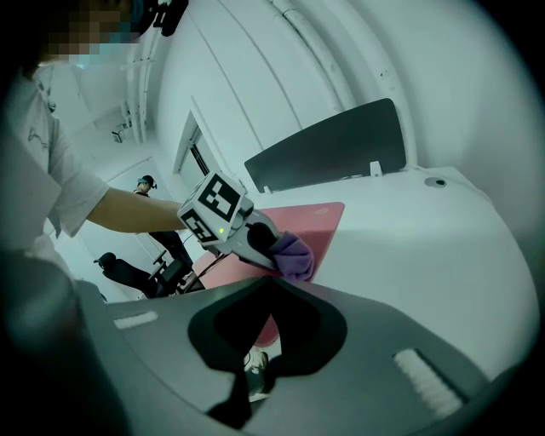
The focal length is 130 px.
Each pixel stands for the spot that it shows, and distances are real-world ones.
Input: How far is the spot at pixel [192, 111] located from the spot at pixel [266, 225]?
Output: Roughly 141.1 centimeters.
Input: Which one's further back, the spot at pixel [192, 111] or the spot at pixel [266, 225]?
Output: The spot at pixel [192, 111].
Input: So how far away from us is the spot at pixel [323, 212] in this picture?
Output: Roughly 36.5 centimeters.
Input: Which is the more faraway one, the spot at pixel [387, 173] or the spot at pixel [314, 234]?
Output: The spot at pixel [387, 173].
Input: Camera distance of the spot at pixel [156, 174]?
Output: Roughly 223.6 centimeters.
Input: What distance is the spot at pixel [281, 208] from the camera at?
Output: Roughly 53.7 centimeters.
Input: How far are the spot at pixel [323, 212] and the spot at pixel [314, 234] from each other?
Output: Roughly 9.8 centimeters.
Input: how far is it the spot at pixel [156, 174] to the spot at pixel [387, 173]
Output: Roughly 364.8 centimeters.
